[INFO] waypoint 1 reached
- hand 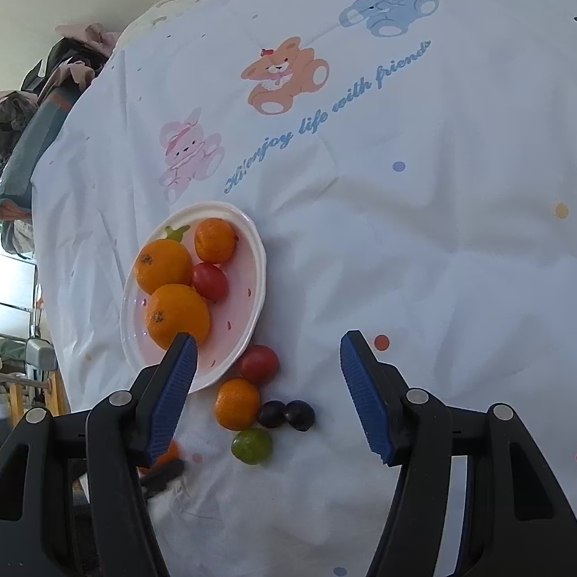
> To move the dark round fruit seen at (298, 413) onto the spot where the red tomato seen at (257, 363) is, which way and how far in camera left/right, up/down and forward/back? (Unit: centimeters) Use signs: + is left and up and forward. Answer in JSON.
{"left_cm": 3.0, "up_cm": 2.7, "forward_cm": 3.1}
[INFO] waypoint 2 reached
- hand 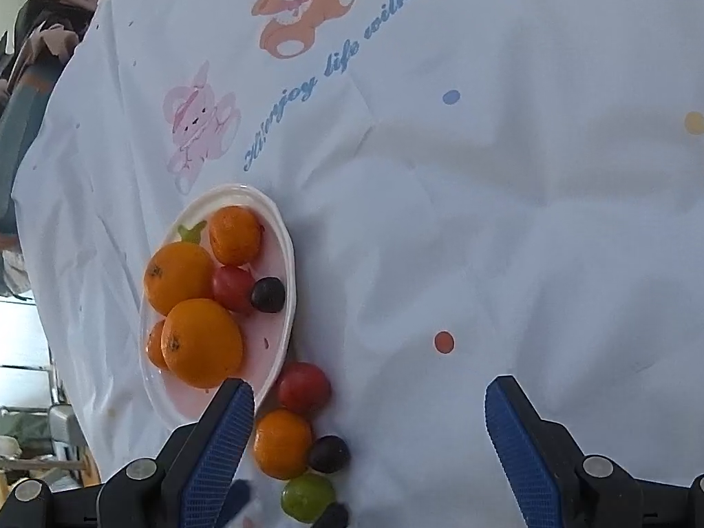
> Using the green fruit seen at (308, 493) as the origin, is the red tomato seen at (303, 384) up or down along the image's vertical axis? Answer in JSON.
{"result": "up"}
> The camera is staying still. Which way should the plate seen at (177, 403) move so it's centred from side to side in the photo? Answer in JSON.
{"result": "right"}
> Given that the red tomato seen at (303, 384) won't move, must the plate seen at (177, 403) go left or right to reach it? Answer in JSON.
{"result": "right"}
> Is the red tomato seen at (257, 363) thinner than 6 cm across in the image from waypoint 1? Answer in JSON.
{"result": true}
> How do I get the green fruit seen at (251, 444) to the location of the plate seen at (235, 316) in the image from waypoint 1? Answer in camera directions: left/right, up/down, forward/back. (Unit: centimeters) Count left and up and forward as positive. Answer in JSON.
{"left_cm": 1.8, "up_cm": 8.8, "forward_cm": 7.4}
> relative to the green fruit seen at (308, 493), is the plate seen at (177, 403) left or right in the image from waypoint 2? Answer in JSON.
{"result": "left"}
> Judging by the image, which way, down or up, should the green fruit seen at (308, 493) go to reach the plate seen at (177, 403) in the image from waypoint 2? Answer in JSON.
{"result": "up"}
